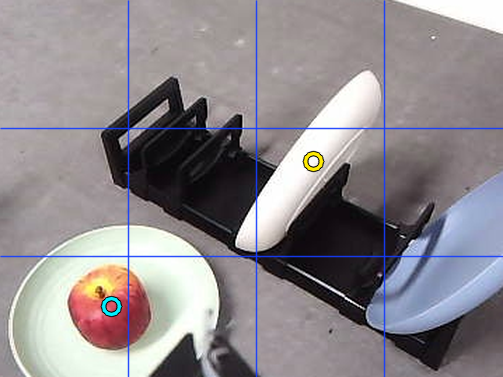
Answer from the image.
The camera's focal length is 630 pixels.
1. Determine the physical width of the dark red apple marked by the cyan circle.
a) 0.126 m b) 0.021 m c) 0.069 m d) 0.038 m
c
